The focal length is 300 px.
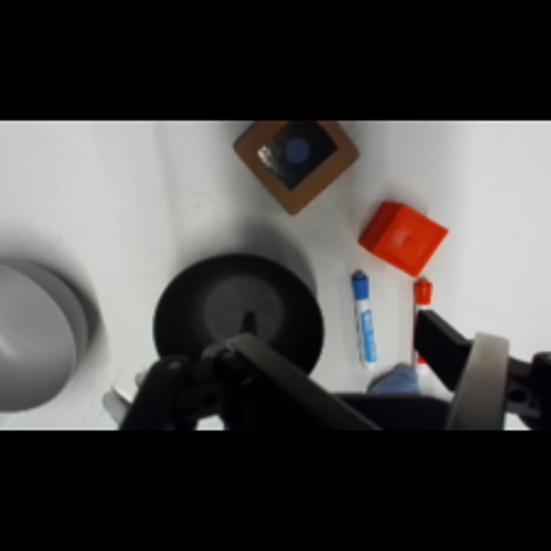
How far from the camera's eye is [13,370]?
36.2cm

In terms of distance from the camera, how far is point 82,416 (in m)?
0.399

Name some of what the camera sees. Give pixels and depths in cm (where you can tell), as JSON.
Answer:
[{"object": "red cube", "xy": [402, 237], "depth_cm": 28.7}, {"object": "black bowl", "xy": [239, 313]}]

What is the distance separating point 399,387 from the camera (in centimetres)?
36.1

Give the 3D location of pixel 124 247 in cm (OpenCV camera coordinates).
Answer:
(-17.3, -3.7, 33.8)

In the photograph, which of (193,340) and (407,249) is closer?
(407,249)

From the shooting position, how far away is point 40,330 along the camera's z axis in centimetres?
36.3

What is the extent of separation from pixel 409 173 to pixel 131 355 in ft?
1.284

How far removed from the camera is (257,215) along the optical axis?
1.082ft

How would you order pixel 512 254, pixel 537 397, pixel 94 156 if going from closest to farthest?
pixel 537 397, pixel 94 156, pixel 512 254

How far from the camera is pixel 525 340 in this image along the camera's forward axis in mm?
371

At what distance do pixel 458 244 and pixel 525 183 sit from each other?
91mm

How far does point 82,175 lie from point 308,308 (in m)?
0.280

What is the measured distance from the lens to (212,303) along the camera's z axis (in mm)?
353

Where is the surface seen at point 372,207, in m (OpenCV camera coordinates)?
(0.106, -0.079, 0.328)

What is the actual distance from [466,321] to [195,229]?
0.341m

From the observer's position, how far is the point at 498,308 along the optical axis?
0.360 meters

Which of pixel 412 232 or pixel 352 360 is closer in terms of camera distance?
pixel 412 232
